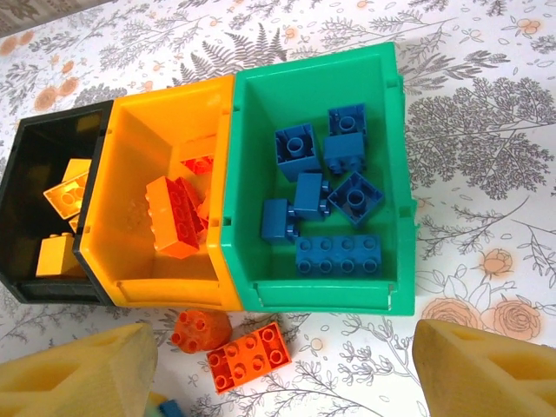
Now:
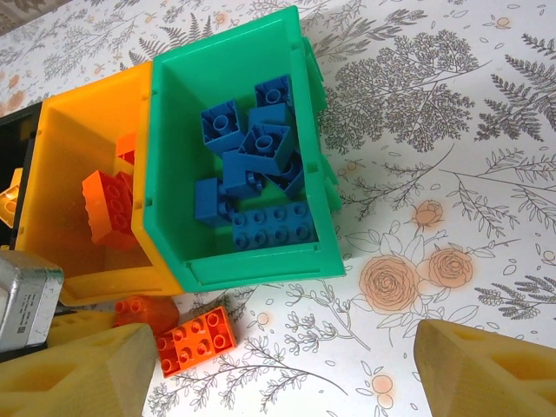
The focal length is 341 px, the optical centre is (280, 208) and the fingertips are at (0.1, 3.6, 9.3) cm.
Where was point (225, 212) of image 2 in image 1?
[292, 235]
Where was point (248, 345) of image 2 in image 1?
[299, 369]
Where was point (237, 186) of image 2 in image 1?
[307, 211]
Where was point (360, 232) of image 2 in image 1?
[425, 271]
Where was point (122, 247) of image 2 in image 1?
[180, 255]
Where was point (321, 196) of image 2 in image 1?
[411, 242]
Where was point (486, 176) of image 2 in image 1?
out of view
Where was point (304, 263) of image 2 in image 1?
[374, 300]
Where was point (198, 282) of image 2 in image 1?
[260, 303]
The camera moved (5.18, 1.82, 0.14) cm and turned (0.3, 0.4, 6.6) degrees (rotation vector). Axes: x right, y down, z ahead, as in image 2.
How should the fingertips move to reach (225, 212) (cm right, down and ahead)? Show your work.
In image 1: (292, 235)
Lens distortion: small
With the camera's turn undone = (292, 235) rotated by (-0.3, -0.4, -6.6) degrees = (293, 235)
Disparity in x = 293 − 225 = 68 px
Pixels from centre = 293 − 280 = 13 px
Depth = (focal length × move right − pixels from centre × move ahead) ÷ disparity = (341 × 5.18 − 13 × 0.14) ÷ 68 = (1766.38 − 1.82) ÷ 68 = 1764.56 ÷ 68 = 25.9 cm
Right of the camera = (x − centre x) × depth ÷ focal length = (225 − 280) × 25.9 ÷ 341 = -4.2 cm
Down from the camera = (y − centre y) × depth ÷ focal length = (212 − 208) × 25.9 ÷ 341 = 0.3 cm
From the fingertips = (right, down, depth) − fingertips = (-4.2, 0.3, 25.9) − (0.1, 3.6, 9.3) = (-4.3, -3.3, 16.6) cm
Between the fingers? no
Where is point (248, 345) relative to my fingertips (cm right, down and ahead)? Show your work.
In image 1: (299, 369)
Lens distortion: small
With the camera's turn undone = (299, 369) rotated by (-0.3, -0.4, -6.6) degrees = (315, 368)
Disparity in x = 315 − 248 = 67 px
Pixels from centre = 315 − 280 = 35 px
Depth = (focal length × move right − pixels from centre × move ahead) ÷ disparity = (341 × 5.18 − 35 × 0.14) ÷ 67 = (1766.38 − 4.9) ÷ 67 = 1761.48 ÷ 67 = 26.3 cm
Right of the camera = (x − centre x) × depth ÷ focal length = (248 − 280) × 26.3 ÷ 341 = -2.5 cm
Down from the camera = (y − centre y) × depth ÷ focal length = (345 − 208) × 26.3 ÷ 341 = 10.6 cm
From the fingertips = (right, down, depth) − fingertips = (-2.5, 10.6, 26.3) − (0.1, 3.6, 9.3) = (-2.6, 7.0, 17.0) cm
Between the fingers? no
